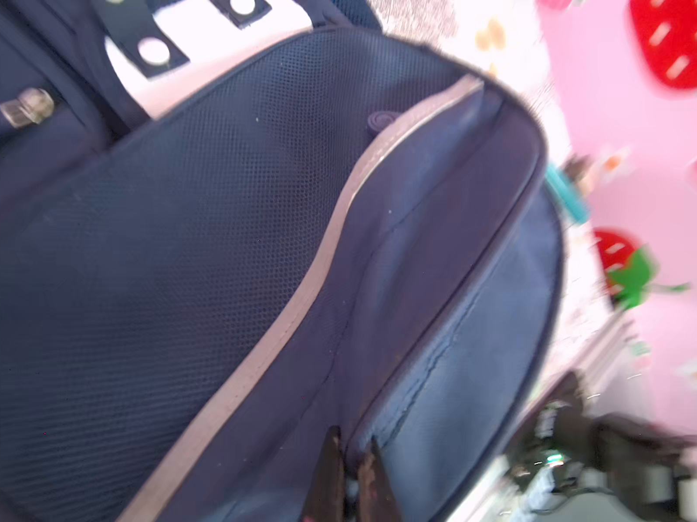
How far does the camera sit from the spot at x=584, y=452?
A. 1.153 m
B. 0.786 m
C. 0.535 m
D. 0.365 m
D
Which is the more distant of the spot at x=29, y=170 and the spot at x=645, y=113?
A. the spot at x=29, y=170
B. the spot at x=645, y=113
B
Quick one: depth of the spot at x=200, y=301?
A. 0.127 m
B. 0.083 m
A
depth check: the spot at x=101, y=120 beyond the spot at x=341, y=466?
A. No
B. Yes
B
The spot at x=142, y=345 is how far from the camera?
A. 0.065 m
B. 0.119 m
B
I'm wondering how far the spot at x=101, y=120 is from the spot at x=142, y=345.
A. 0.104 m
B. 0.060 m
A
